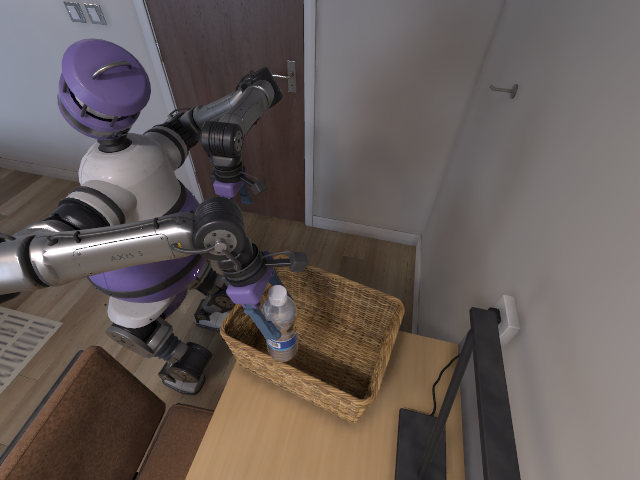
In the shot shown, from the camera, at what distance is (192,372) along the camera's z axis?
49.68 inches

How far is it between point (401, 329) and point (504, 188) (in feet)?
3.612

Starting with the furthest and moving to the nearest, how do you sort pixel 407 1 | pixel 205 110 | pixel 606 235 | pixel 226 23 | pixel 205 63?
1. pixel 205 63
2. pixel 226 23
3. pixel 407 1
4. pixel 205 110
5. pixel 606 235

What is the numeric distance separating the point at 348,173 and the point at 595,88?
143.7cm

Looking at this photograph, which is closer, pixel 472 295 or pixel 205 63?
pixel 472 295

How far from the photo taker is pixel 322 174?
202.6 cm

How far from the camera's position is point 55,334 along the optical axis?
1730 mm

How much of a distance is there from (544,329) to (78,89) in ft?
3.124

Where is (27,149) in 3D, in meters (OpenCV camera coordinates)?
(-2.252, -0.697, 2.519)

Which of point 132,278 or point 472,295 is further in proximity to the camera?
point 472,295

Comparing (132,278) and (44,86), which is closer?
(132,278)

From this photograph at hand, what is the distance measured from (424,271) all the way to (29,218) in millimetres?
2719

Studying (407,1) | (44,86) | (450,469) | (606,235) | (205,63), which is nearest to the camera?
(606,235)

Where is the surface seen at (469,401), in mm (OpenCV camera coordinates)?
(363, 392, 794)

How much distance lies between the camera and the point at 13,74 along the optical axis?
2052mm

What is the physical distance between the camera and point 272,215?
2.390 meters

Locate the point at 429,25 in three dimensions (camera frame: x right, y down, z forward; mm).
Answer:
(457, -896, 1366)

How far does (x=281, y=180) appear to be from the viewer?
2.140m

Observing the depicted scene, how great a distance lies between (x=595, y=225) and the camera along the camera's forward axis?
51.2cm

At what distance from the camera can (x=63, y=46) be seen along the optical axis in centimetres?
183.4

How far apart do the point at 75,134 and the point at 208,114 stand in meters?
1.937

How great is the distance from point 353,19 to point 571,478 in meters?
1.618

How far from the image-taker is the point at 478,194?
1.134m
